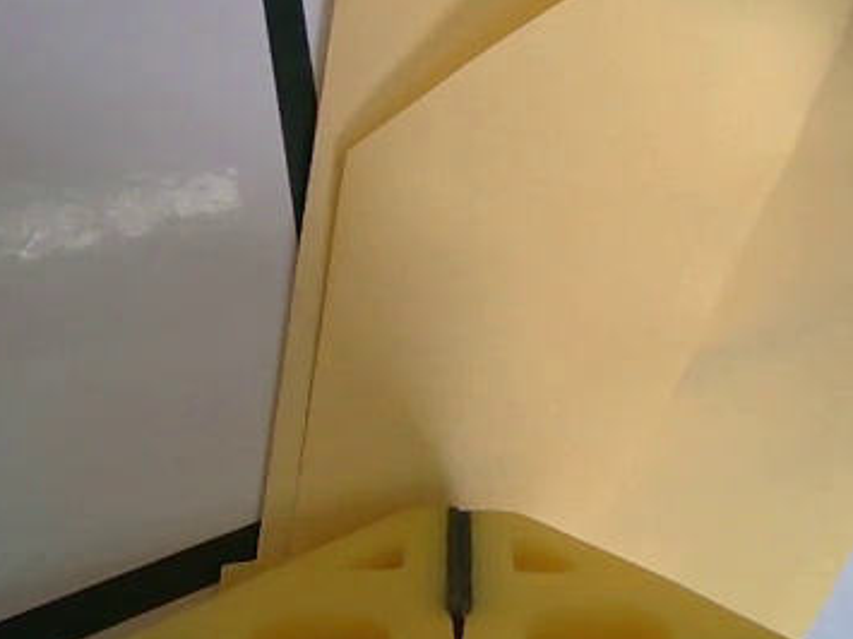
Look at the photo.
the creased thin yellow paper sheet seen at (585, 303) camera depth ... 11 centimetres
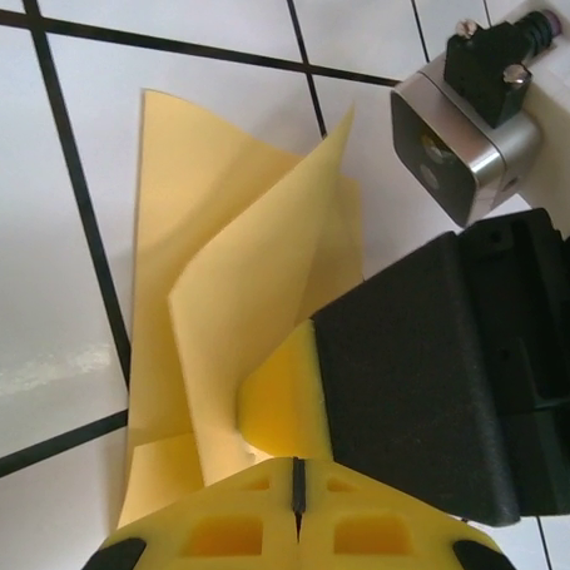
the creased thin yellow paper sheet seen at (207, 172) camera depth ... 15 centimetres
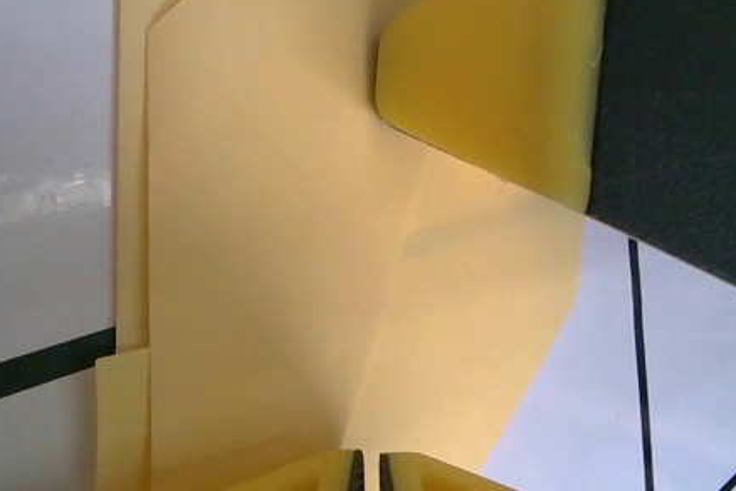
the yellow paper seen at (286, 194) camera depth ... 9 centimetres
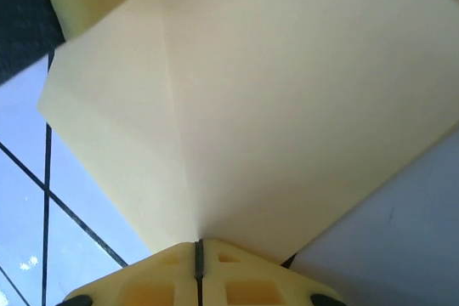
the partly yellow paper sheet seen at (252, 93) camera depth ... 7 centimetres
